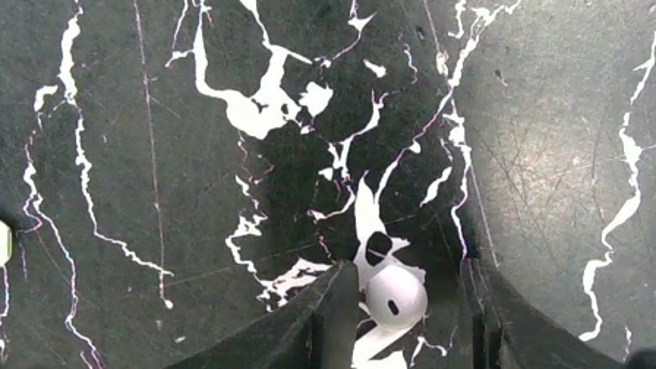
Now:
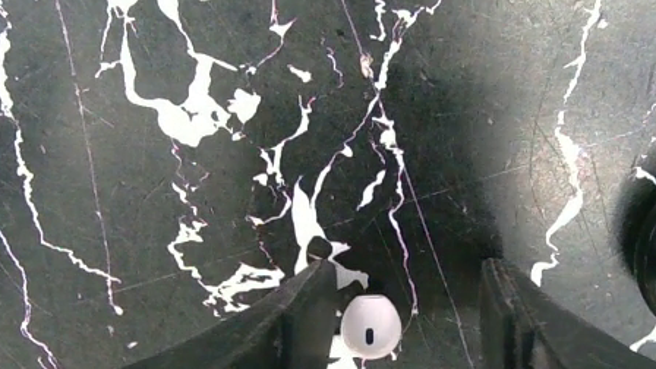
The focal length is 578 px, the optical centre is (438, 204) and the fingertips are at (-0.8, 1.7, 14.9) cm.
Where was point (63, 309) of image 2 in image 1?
[111, 303]
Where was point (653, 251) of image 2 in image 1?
out of view
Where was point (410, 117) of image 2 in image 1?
[480, 115]
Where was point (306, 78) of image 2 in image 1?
[381, 73]
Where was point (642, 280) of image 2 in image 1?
out of view
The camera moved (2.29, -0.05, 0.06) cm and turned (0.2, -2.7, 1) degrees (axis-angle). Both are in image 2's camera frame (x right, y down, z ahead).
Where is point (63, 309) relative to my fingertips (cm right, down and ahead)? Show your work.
In image 1: (111, 303)
Lens distortion: small
With the camera's turn undone = (111, 303) rotated by (-0.2, 2.7, -1) degrees = (148, 308)
Shift in x = 148 − 63 = 85 px
Pixels from centre = 148 − 438 = -290 px
Depth = (focal length × move right − pixels from centre × move ahead) / shift = (578 × 2.29 − (-290) × 0.06) / 85 = (1323.62 − (-17.4)) / 85 = 1341.02 / 85 = 15.8 cm
Right of the camera ≈ -10.4 cm
Down from the camera ≈ 2.9 cm
From the fingertips = (right, down, depth) − fingertips = (-10.4, 2.9, 15.8) − (-0.8, 1.7, 14.9) = (-9.6, 1.2, 0.9) cm
Would closing now pinch that exact spot? no
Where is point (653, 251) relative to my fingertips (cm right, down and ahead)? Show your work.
In image 1: out of view, so can't triangulate
Depth by eye ≈ 13.9 cm
Right of the camera = (x − centre x) × depth / focal length = (653 − 438) × 13.9 / 578 = 5.2 cm
Down from the camera = (y − centre y) × depth / focal length = (251 − 204) × 13.9 / 578 = 1.1 cm
From the fingertips = (right, down, depth) − fingertips = (5.2, 1.1, 13.9) − (-0.8, 1.7, 14.9) = (6.0, -0.6, -1.0) cm
Would closing now pinch that exact spot? no
